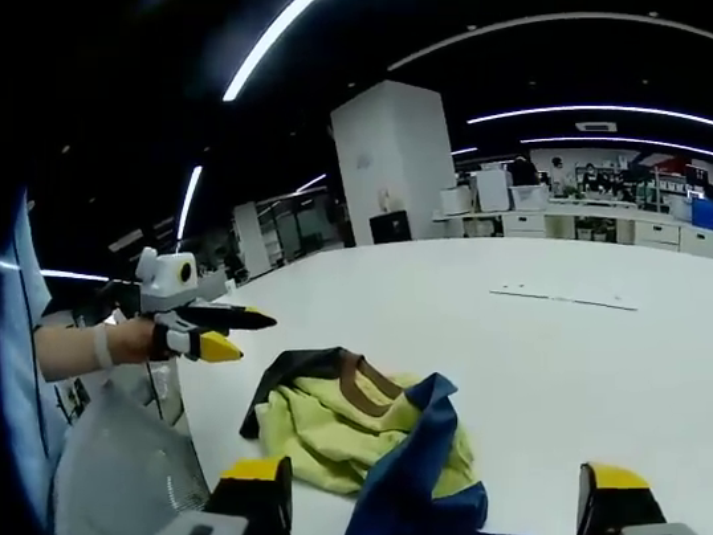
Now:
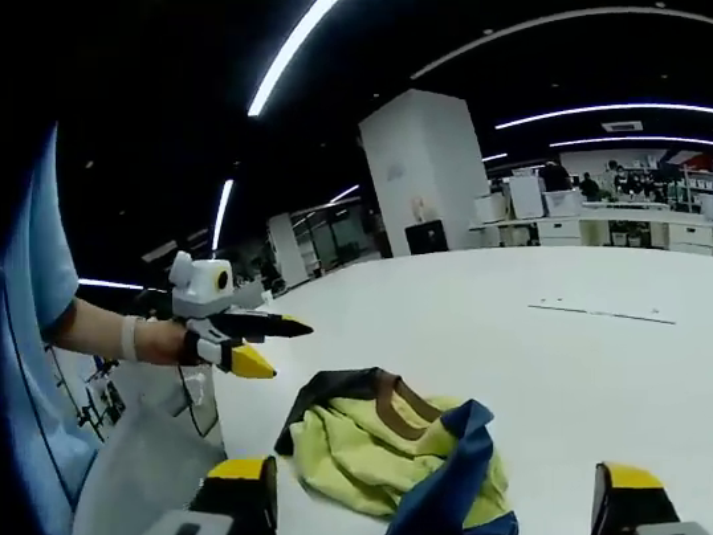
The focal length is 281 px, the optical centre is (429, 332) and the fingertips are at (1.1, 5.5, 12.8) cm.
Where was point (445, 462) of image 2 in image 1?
[410, 435]
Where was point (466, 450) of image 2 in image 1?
[430, 418]
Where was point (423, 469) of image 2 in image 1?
[388, 443]
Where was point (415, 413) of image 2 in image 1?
[378, 391]
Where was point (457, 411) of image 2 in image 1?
[421, 385]
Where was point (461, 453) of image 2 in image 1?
[426, 422]
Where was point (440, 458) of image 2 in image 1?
[405, 433]
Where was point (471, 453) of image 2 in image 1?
[435, 423]
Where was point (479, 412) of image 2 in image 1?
[442, 384]
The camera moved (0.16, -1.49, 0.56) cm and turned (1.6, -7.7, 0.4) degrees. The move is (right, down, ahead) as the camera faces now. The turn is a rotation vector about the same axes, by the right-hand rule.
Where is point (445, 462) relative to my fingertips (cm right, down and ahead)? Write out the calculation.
In image 1: (410, 435)
Lens distortion: too large to triangulate
Depth by eye ≈ 17.2 cm
Right of the camera ≈ 1.1 cm
Down from the camera ≈ 8.7 cm
Offset = (right, down, depth) - fingertips = (1.1, 8.7, 17.2) - (1.1, 5.5, 12.8) = (0.0, 3.2, 4.4) cm
Is that point where the fingertips would close? no
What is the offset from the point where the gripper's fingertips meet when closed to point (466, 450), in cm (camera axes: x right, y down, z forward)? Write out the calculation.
In image 1: (430, 418)
Lens distortion: too large to triangulate
Depth by eye ≈ 17.6 cm
Right of the camera ≈ 2.4 cm
Down from the camera ≈ 7.9 cm
Offset = (right, down, depth) - fingertips = (2.4, 7.9, 17.6) - (1.1, 5.5, 12.8) = (1.3, 2.4, 4.8) cm
Is that point where the fingertips would close? no
